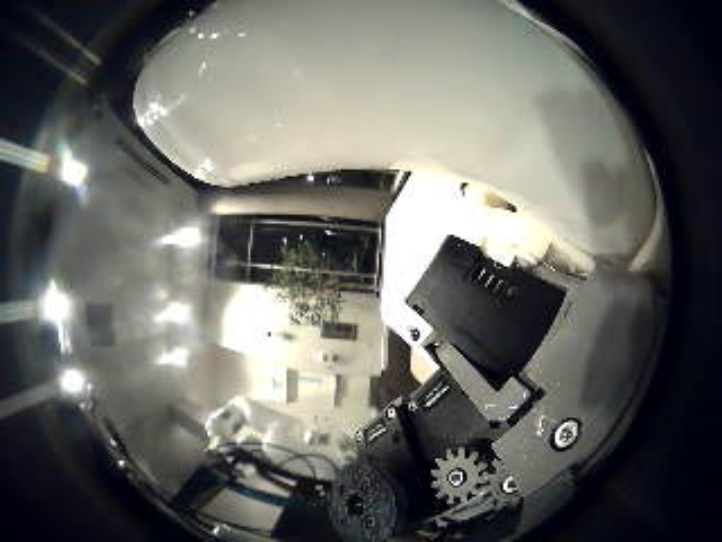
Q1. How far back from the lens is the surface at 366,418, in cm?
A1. Close to 284.7 centimetres.

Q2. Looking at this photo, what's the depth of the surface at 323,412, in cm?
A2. That's 294.8 centimetres.

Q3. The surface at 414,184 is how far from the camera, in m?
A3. 0.949 metres or so.

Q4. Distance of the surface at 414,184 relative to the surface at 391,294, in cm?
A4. Close to 75.6 centimetres.

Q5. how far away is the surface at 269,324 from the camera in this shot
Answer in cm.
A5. Its depth is about 318.0 centimetres.

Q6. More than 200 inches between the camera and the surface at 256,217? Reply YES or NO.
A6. NO.

